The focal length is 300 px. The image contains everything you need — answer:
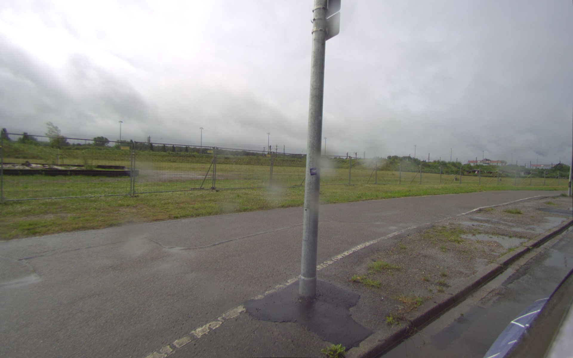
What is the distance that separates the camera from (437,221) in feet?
27.8

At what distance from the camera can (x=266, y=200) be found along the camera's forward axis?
976 centimetres

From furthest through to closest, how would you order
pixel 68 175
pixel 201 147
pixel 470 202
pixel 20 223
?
1. pixel 68 175
2. pixel 470 202
3. pixel 201 147
4. pixel 20 223

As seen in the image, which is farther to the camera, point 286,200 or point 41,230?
point 286,200

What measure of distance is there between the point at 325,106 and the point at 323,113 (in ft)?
0.30

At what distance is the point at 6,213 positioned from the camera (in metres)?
6.68

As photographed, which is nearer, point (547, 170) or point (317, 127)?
point (317, 127)

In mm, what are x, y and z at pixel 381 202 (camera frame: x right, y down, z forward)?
(3819, 997, 11460)

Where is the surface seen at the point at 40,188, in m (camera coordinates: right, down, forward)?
(-9.59, 0.51, 11.72)

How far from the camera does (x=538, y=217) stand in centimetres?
1030

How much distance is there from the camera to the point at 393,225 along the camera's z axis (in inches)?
292

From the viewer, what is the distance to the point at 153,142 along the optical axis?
11239mm

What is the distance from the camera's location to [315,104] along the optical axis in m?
3.19

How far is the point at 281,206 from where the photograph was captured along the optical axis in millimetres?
8982

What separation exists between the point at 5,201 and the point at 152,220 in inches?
195

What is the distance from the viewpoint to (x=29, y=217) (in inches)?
249

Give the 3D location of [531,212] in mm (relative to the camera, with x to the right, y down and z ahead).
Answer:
(9803, 1396, 11663)

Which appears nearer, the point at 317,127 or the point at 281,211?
the point at 317,127

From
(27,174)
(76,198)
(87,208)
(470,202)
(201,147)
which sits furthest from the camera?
(27,174)

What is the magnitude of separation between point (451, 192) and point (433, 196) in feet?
11.9

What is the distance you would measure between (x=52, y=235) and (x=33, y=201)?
4.96m

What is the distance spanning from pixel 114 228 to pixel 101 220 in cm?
70

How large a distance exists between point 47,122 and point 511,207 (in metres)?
45.2
